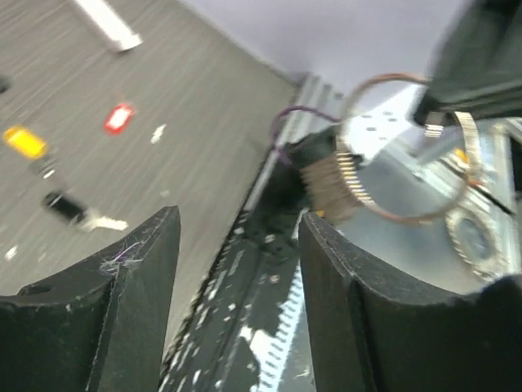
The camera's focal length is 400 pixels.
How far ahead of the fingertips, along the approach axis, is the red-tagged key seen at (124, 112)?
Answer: 320 millimetres
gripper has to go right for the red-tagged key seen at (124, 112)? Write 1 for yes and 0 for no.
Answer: 0
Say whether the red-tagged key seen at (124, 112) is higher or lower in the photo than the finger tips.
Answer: higher
